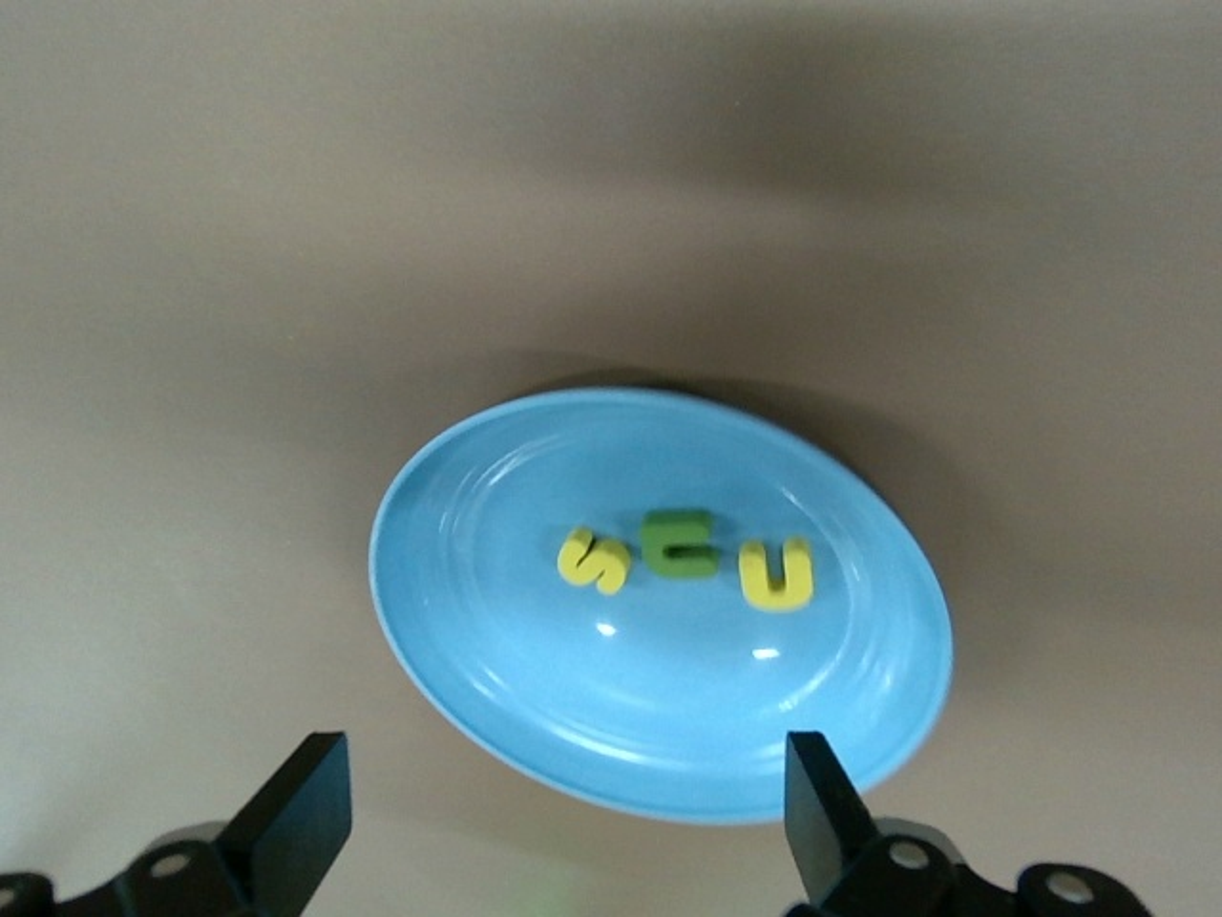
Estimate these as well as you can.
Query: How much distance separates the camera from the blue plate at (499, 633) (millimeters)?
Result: 286 mm
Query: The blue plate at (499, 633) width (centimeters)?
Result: 19.2 cm
